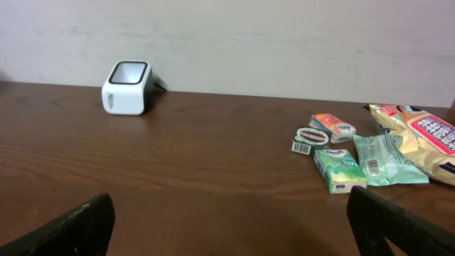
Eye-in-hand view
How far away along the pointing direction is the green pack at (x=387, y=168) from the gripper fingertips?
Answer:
roughly 21.4 cm
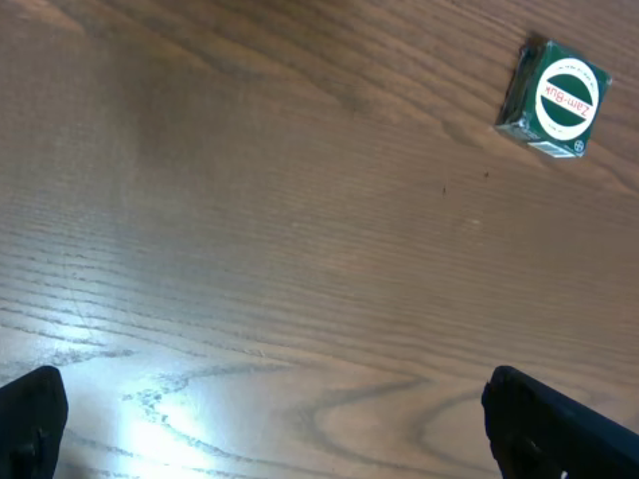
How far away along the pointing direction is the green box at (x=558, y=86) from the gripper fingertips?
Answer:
roughly 25.2 cm
